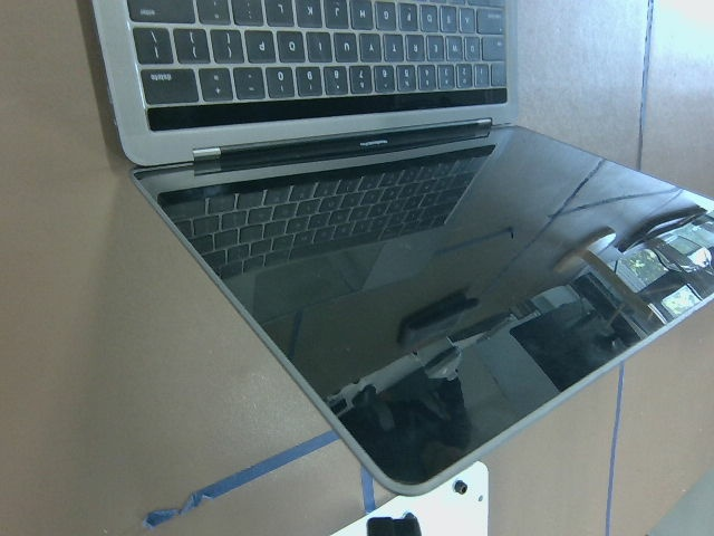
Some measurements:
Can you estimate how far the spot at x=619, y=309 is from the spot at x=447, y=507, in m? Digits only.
0.331

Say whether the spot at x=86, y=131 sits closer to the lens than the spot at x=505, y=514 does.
yes

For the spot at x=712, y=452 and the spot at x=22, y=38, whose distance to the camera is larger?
spot at x=712, y=452

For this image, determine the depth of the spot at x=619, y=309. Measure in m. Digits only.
0.197

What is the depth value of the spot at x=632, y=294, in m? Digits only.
0.206

